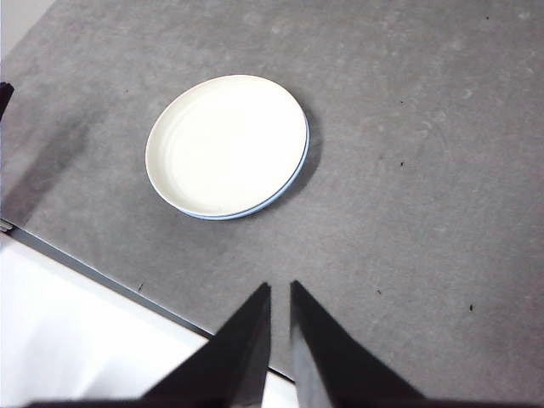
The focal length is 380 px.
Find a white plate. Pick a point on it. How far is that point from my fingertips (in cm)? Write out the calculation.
Where the fingertips would meet: pixel (281, 294), depth: about 12.3 cm
White plate: pixel (227, 148), depth: about 48.6 cm
Forward = object depth - fingertip depth = 48.6 - 12.3 = 36.3 cm
Right of the fingertips: about -6.6 cm
Down from the fingertips: about -9.9 cm
Straight-line distance = sqrt(forward^2 + right^2 + down^2) = sqrt(36.3^2 + (-6.6)^2 + (-9.9)^2) = 38.2 cm
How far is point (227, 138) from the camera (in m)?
0.49
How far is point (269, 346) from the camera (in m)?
0.11
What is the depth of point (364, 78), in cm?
49.6
